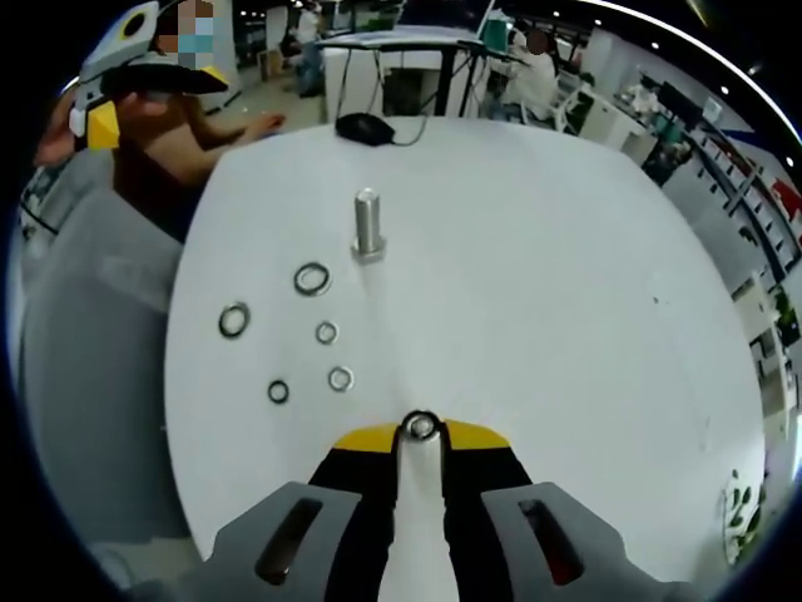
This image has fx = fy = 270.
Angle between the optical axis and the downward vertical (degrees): 30
